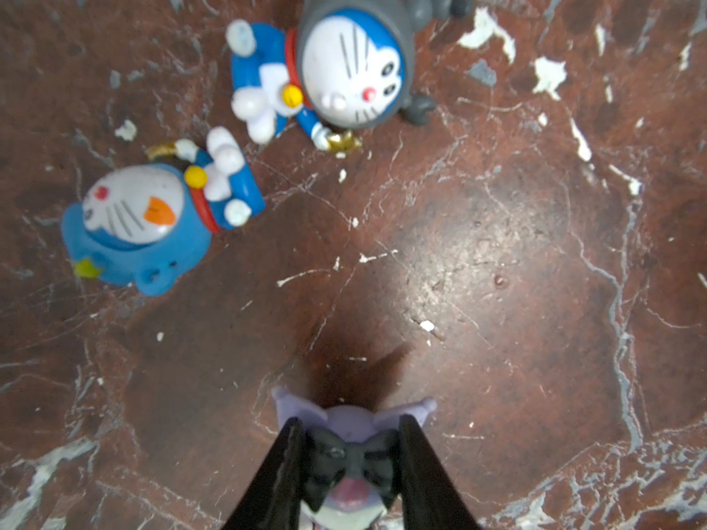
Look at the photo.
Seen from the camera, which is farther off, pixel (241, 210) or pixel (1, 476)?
pixel (1, 476)
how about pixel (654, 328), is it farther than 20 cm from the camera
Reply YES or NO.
NO
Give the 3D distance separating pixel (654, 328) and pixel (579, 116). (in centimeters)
8.4 cm
